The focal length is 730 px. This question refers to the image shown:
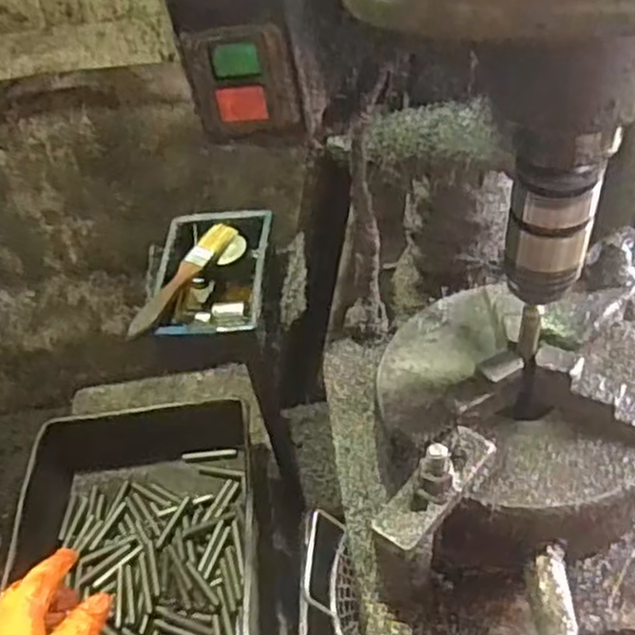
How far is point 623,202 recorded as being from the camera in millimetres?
1317

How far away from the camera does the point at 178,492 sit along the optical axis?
1007mm

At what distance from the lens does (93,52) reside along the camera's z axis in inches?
48.13

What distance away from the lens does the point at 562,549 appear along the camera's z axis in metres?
0.455

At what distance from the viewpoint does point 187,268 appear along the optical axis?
0.658m

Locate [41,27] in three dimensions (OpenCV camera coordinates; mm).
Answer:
(-434, -449, 1182)

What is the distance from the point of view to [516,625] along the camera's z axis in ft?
1.502

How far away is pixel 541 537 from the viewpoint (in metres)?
0.447

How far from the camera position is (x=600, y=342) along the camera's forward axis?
20.50 inches

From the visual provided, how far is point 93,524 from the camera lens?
953 millimetres

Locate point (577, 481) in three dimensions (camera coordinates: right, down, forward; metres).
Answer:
(0.158, 0.102, 0.442)

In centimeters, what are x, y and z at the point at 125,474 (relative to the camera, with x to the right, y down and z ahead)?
(-27.5, 22.8, 102.2)

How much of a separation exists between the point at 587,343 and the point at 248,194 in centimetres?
106.5

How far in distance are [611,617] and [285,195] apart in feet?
3.599
